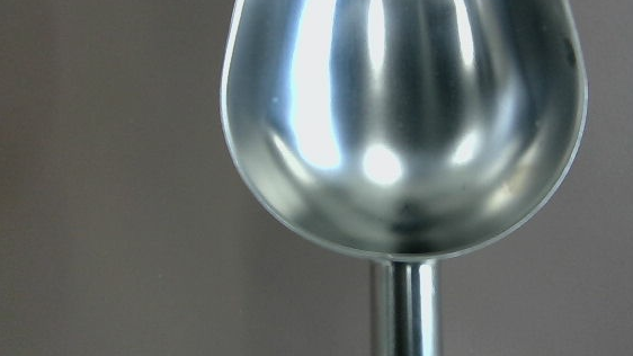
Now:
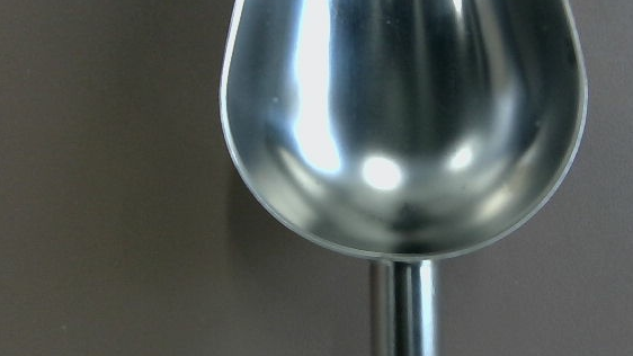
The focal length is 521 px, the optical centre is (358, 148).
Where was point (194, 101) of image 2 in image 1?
[222, 153]
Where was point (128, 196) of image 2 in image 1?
[186, 212]
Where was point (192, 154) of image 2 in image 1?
[223, 186]
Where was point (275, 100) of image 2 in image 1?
moved
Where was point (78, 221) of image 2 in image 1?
[156, 228]
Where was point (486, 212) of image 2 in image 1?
moved
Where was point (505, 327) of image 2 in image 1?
hidden
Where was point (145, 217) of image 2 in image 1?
[197, 225]
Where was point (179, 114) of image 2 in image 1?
[213, 161]
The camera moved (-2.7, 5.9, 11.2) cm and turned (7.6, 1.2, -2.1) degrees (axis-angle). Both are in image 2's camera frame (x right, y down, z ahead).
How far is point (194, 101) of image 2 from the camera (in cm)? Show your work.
In image 1: (222, 153)
Lens distortion: small
Corrected for the turn = (222, 153) rotated by (-7.6, -1.2, 2.1) degrees = (208, 218)
Parallax in y = 218 - 101 = 117 px
Pixels from centre = 218 - 148 = 70 px
Depth = (focal length · move down - pixels from centre · move ahead) / parallax = (521 · 5.9 - 70 · 11.2) / 117 = (3073.9 - 784) / 117 = 2289.9 / 117 = 19.6 cm
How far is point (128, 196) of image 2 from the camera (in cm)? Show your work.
In image 1: (186, 212)
Lens distortion: small
Corrected for the turn = (186, 212) rotated by (-7.6, -1.2, 2.1) degrees = (166, 278)
Parallax in y = 278 - 196 = 82 px
Pixels from centre = 278 - 148 = 130 px
Depth = (focal length · move down - pixels from centre · move ahead) / parallax = (521 · 5.9 - 130 · 11.2) / 82 = (3073.9 - 1456) / 82 = 1617.9 / 82 = 19.7 cm
